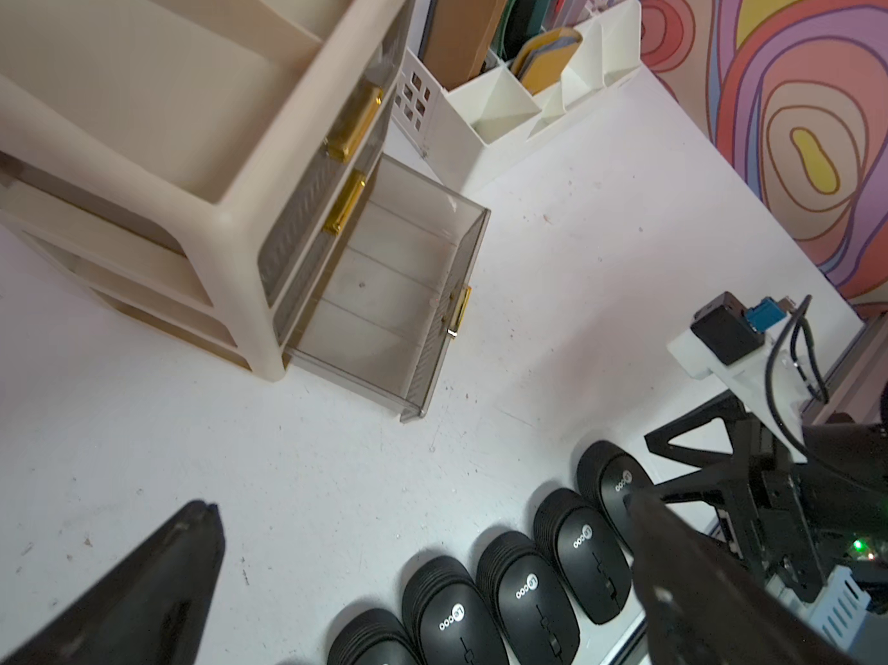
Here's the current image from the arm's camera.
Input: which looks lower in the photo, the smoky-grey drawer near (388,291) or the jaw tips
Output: In the photo, the jaw tips appear lower than the smoky-grey drawer near (388,291).
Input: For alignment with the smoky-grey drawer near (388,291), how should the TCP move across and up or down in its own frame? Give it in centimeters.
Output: Move the gripper 2.9 cm to the left and 10.6 cm down.
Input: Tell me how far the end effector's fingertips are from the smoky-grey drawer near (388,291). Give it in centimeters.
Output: Close to 32.4 cm.
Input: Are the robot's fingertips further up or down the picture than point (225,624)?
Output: The robot's fingertips are further up in the picture.
